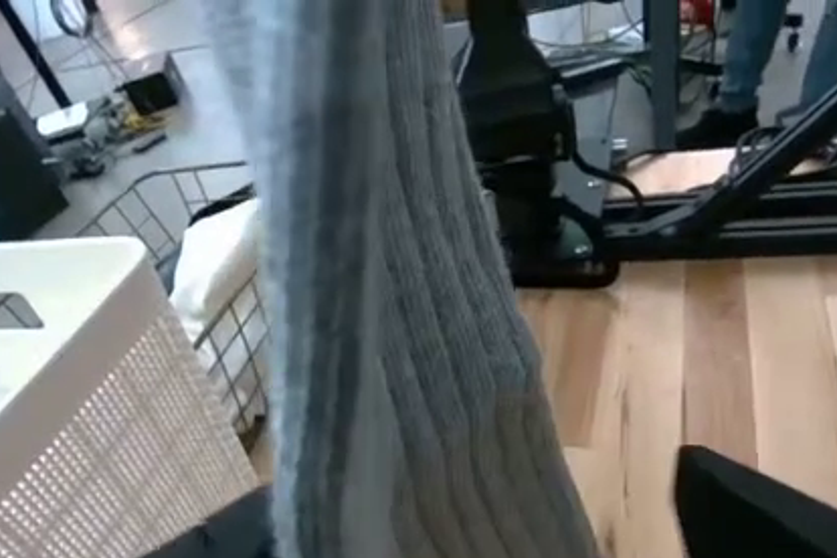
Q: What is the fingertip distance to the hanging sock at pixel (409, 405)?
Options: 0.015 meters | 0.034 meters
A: 0.034 meters
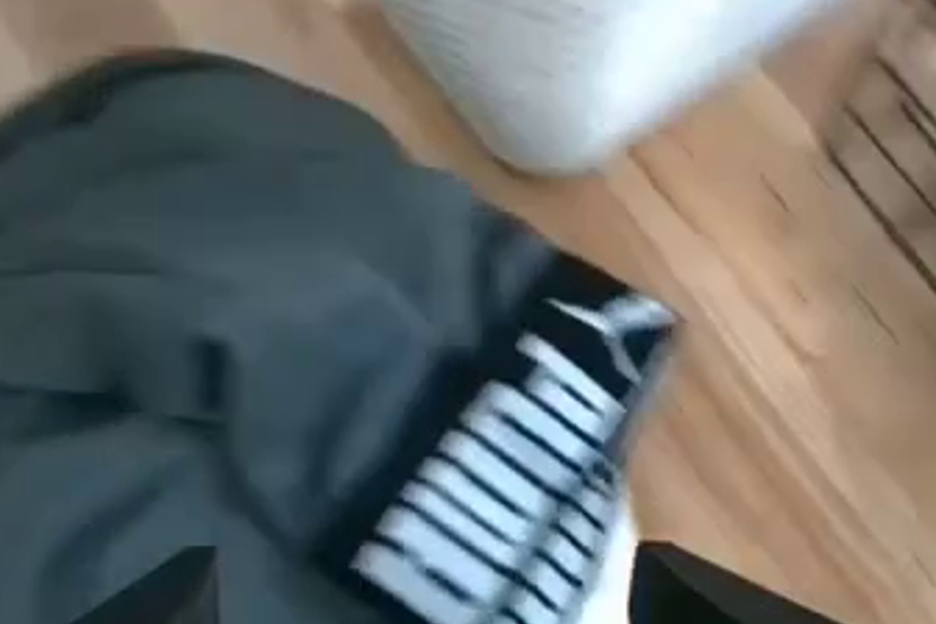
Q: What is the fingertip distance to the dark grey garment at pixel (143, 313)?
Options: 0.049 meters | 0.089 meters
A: 0.089 meters
